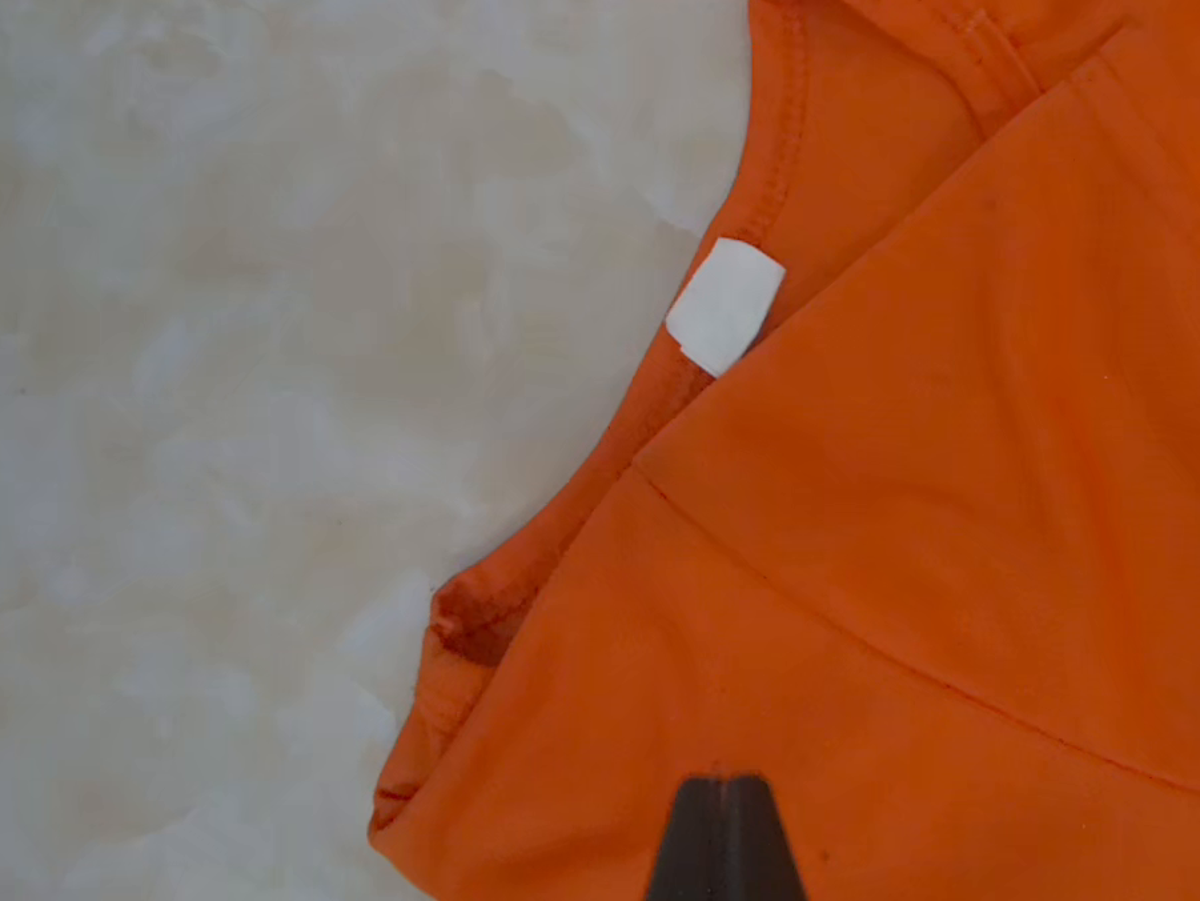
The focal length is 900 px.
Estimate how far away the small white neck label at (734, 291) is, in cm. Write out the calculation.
True size: about 2.6 cm
Endpoints: (690, 357), (761, 251)
Size in the image = sqrt((761 - 690)^2 + (357 - 251)^2) = 128 px
Depth = focal length * true size / size in the image = 900 * 2.6 / 128 = 18.3 cm
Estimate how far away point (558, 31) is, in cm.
21.3
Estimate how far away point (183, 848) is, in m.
0.193
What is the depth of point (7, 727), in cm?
20.3
